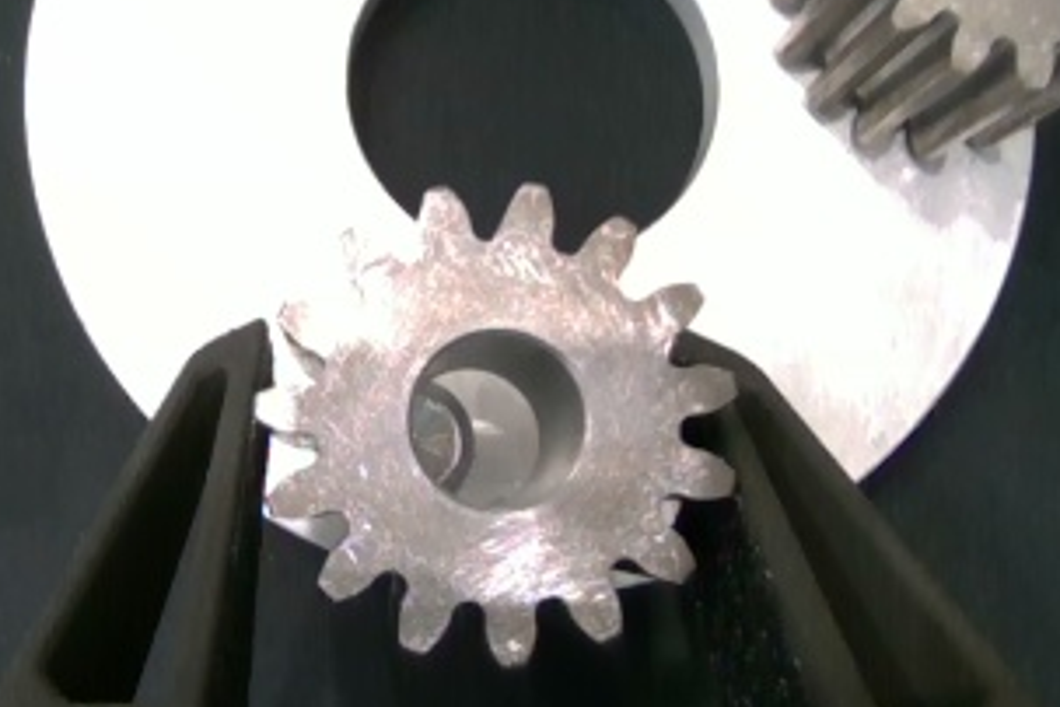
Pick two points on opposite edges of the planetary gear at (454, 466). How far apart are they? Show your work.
Actual size ≈ 3.7 cm
Opposite edges: (327, 594), (627, 294)
Size in the image = sqrt((627 - 327)^2 + (594 - 294)^2) = 424 px
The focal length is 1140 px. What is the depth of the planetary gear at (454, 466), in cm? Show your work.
Distance = focal length * actual size / size in the image = 1140 * 3.7 / 424 = 9.9 cm
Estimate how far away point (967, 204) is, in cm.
15.1
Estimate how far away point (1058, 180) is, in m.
0.161
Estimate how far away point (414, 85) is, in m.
0.160
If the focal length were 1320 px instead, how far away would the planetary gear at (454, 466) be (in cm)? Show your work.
Distance = focal length * actual size / size in the image = 1320 * 3.7 / 424 = 11.5 cm
